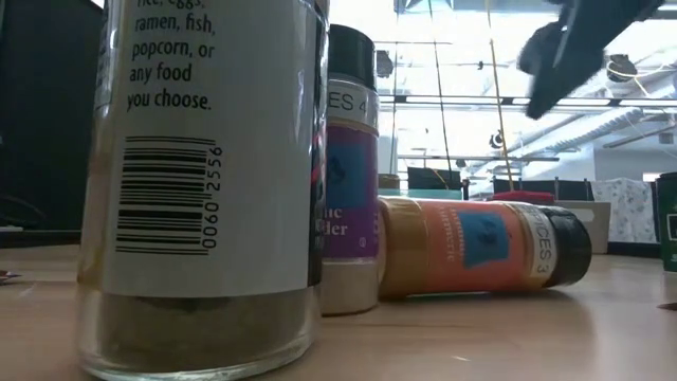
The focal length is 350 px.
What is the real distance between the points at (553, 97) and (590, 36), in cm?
6.7
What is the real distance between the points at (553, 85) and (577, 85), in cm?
1.6
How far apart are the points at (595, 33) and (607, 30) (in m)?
0.006
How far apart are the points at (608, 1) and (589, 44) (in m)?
0.025
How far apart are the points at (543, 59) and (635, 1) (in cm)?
8.3
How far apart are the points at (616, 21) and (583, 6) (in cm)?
1.9
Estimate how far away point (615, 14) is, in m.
0.191
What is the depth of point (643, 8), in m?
0.186
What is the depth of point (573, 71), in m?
0.199
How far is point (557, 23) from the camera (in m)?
0.277
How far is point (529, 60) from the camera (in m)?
0.301
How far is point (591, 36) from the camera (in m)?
0.195
